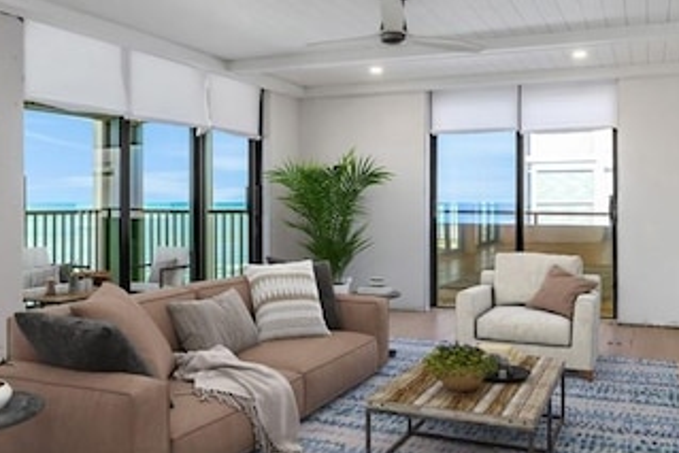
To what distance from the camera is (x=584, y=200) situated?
651 centimetres

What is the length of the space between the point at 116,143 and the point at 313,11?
2122mm

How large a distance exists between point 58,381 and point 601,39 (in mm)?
4518

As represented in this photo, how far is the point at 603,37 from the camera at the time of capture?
4891mm

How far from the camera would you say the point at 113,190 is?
5.66 m

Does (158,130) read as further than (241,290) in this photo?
Yes

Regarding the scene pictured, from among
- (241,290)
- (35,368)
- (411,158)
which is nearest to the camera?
(35,368)

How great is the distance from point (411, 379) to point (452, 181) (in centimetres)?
443

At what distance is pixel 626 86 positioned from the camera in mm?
6067

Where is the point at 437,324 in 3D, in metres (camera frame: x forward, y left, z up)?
(6.31, -1.02, -1.00)

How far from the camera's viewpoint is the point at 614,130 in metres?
6.25

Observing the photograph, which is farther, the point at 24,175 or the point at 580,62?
the point at 580,62

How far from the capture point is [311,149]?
7736 millimetres

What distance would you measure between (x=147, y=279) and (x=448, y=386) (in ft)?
12.9

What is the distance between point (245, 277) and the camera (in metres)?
4.18

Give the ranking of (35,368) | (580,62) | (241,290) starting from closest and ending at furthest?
(35,368), (241,290), (580,62)

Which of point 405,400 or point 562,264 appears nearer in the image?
point 405,400

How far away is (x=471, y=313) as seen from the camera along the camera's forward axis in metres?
4.45

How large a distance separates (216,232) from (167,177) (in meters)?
0.90

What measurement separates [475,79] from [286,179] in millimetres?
2321

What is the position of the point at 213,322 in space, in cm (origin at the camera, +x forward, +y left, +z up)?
(350, 66, -52)

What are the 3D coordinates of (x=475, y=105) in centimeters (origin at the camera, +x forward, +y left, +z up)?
(690, -155, 136)

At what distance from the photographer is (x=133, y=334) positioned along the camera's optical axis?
9.39 feet
